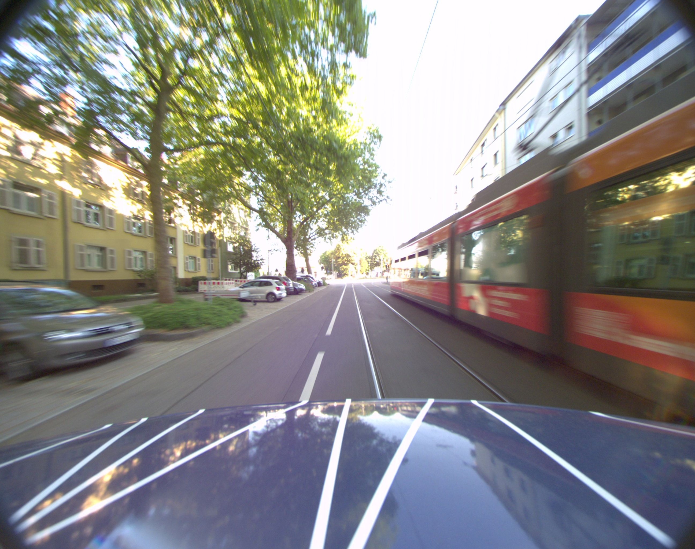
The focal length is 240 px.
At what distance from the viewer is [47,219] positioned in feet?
46.5

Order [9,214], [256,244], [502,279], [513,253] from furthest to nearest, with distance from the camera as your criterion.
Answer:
[256,244], [9,214], [502,279], [513,253]

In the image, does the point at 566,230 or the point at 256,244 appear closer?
the point at 566,230

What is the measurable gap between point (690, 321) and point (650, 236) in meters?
0.87

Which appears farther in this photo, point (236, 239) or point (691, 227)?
point (236, 239)

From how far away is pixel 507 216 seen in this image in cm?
433

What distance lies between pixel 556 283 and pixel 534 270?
417 mm

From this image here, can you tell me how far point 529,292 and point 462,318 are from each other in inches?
103

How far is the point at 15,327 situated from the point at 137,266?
2047 centimetres

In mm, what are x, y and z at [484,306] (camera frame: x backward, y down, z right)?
(-5062, 600, 2820)

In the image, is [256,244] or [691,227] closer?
[691,227]

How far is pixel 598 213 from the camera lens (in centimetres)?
271

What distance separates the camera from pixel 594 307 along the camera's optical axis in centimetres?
273

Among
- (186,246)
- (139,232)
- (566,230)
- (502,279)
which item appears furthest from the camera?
(186,246)

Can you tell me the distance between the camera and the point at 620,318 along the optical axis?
252 centimetres

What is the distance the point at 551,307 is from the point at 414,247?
7.45 metres

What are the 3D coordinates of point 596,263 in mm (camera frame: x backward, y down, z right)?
(-2757, -152, 2795)

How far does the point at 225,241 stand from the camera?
109ft

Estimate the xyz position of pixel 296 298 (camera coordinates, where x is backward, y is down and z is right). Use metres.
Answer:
(-18.82, 1.62, -4.02)

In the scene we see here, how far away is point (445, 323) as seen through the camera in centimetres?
758

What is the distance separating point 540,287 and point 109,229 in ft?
81.8

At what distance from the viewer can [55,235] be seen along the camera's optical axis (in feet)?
47.8

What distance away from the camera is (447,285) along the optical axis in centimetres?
708
